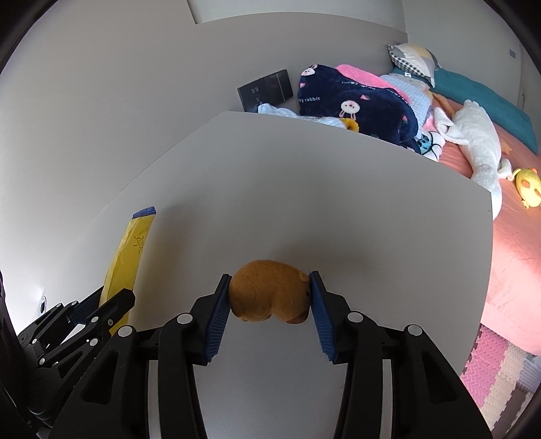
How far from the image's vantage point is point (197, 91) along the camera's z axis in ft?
1.051

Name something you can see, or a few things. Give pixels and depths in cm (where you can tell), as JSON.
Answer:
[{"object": "small brown plush toy", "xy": [269, 292], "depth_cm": 10.2}, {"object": "wrapper", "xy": [130, 257], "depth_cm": 15.4}, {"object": "bed", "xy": [507, 243]}]

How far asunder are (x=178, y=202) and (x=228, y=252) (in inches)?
4.34

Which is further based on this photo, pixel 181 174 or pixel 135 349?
pixel 181 174

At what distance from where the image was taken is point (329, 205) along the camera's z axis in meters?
0.181

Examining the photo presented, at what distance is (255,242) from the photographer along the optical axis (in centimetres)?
17.5

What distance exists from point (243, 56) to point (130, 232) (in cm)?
42.5

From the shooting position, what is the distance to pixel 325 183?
19.8 cm

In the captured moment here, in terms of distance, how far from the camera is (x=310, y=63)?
0.483 meters

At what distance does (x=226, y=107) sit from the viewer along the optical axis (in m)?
0.389

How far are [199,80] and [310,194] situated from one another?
1.073 feet

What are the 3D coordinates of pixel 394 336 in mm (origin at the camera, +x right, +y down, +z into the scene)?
(52, 46, 67)

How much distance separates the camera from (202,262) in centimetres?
17.4

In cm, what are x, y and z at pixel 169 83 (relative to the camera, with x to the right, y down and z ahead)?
(-18.0, -25.5, 27.1)

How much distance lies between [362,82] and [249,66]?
27.0cm

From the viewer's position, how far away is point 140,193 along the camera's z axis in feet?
0.907

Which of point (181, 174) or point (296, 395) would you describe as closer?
point (296, 395)

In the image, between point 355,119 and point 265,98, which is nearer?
point 355,119
